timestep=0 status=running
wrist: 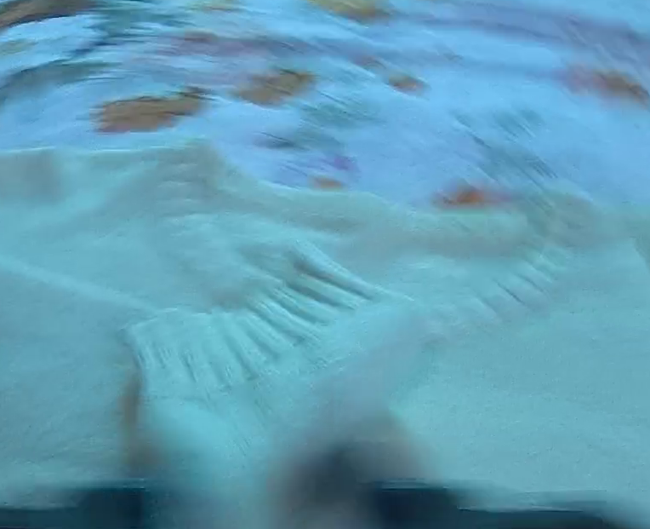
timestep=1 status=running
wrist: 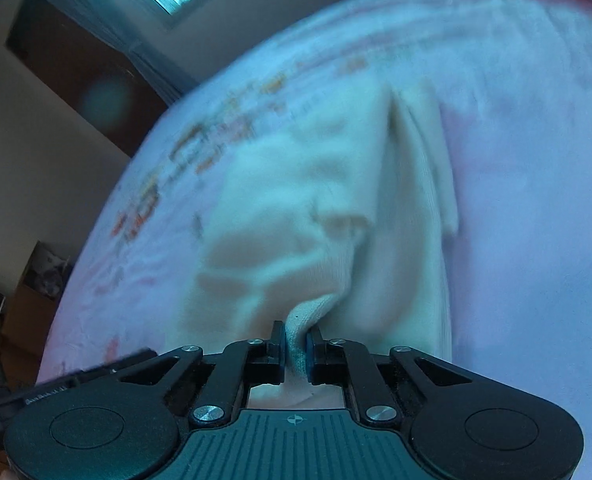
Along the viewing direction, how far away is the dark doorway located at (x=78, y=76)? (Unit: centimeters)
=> about 164.2 centimetres
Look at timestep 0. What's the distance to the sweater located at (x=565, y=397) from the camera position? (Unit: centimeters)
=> about 17.8 centimetres
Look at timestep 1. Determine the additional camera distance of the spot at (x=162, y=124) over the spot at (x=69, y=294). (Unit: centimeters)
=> about 41.6 centimetres
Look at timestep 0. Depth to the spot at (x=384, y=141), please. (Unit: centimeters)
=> about 28.4 centimetres
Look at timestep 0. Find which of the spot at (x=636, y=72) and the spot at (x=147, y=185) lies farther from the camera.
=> the spot at (x=636, y=72)
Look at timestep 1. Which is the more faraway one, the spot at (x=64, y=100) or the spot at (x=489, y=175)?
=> the spot at (x=64, y=100)
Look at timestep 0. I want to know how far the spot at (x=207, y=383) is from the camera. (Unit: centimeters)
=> about 15.9 centimetres
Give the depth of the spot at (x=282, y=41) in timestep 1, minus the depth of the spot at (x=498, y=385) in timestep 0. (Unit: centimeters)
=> 55.8 centimetres
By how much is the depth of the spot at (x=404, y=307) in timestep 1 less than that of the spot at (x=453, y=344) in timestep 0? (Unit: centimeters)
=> 6.0 centimetres
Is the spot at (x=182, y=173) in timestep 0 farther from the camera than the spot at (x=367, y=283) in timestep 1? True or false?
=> true
